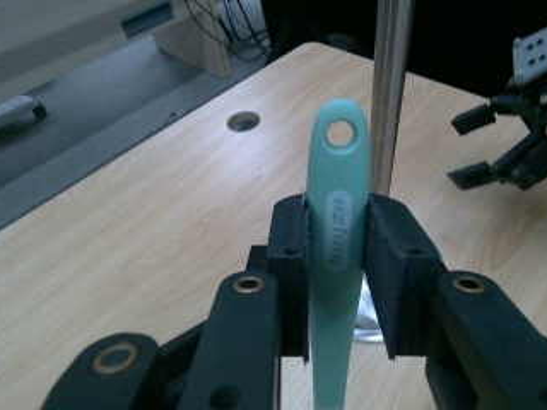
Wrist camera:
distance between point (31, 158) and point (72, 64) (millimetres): 475
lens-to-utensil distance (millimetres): 104
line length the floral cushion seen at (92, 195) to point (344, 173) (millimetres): not in the image
